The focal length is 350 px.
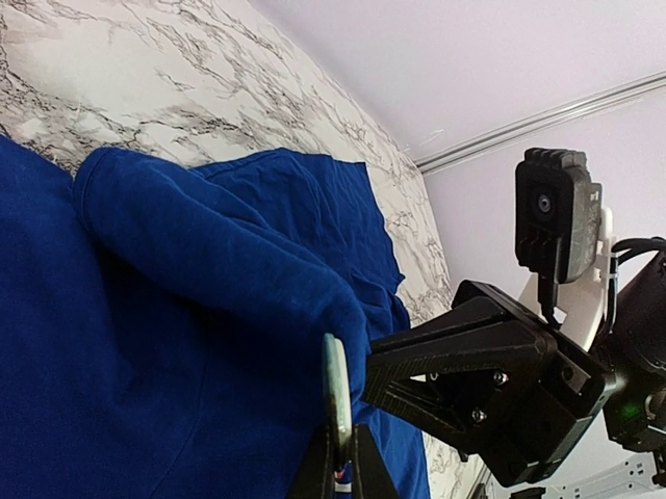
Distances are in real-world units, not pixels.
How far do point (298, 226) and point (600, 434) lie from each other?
2.488ft

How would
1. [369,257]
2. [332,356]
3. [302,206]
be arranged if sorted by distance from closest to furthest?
[332,356], [302,206], [369,257]

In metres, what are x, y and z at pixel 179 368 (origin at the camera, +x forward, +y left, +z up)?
(0.148, 0.075, -0.053)

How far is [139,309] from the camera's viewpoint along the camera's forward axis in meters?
0.144

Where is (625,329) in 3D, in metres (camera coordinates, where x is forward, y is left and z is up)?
(0.149, -0.160, -0.041)

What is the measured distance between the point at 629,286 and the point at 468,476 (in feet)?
1.683

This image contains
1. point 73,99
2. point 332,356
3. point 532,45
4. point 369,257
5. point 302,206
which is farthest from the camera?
point 532,45

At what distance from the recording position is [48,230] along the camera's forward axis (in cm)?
12.5

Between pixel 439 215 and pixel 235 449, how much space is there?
0.776 m

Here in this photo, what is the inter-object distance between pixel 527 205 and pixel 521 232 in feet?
0.043

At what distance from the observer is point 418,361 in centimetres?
12.7

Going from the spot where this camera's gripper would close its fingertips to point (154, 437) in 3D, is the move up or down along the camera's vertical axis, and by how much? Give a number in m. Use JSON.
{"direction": "down", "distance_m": 0.028}

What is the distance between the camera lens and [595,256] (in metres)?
0.126

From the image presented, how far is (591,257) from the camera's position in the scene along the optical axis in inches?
4.85

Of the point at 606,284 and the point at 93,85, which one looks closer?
the point at 606,284

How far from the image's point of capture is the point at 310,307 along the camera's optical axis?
0.389ft

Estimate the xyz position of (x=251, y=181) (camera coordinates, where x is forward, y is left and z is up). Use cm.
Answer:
(25.2, 6.6, 5.6)

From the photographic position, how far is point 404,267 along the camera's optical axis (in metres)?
0.508

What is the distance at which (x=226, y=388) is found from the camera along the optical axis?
154mm

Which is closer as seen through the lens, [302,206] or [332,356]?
[332,356]

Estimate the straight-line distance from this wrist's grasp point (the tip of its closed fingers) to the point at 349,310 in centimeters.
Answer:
4.5

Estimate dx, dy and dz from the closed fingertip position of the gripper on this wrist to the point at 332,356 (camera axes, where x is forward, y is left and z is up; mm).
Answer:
(1, 3, 26)

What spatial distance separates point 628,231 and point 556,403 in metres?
0.714

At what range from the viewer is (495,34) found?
0.480 metres

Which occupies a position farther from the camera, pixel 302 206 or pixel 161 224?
pixel 302 206

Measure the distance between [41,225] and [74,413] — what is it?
0.087 m

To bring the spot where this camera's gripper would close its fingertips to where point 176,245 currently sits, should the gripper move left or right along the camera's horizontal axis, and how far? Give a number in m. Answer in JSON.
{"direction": "left", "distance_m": 0.064}
